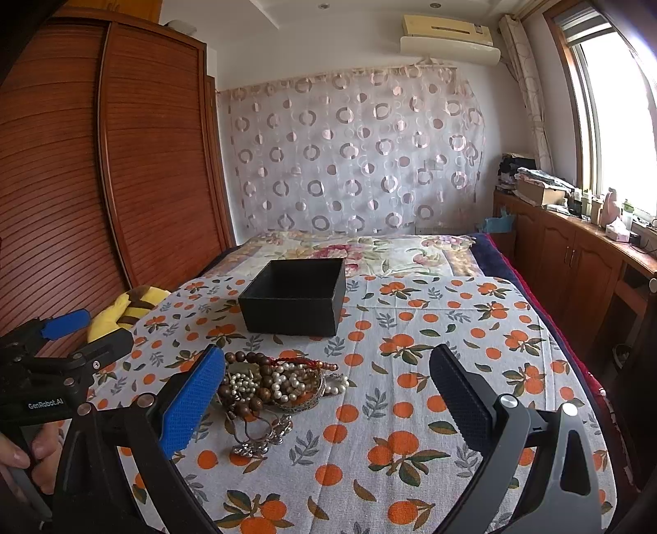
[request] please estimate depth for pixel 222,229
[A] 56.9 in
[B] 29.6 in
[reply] [A]
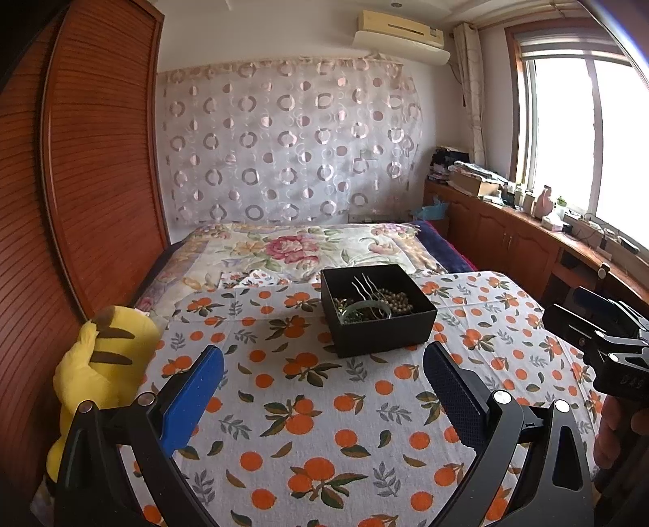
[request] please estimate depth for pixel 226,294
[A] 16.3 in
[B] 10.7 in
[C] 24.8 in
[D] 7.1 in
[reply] [A]
